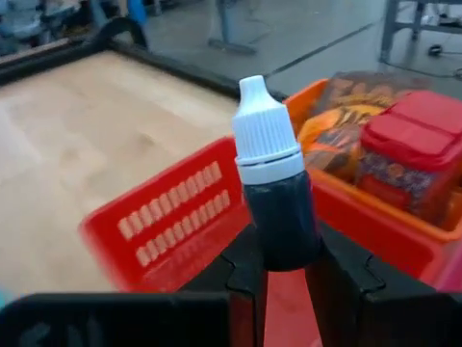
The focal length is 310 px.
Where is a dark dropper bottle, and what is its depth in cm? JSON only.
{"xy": [273, 174], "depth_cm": 7.7}
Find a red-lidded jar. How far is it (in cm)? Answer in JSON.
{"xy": [419, 138], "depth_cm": 15.3}
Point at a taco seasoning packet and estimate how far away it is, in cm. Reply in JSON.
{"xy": [361, 93], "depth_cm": 25.0}
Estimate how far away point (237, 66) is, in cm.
270.6
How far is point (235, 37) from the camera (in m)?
3.166
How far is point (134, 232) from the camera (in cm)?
19.1
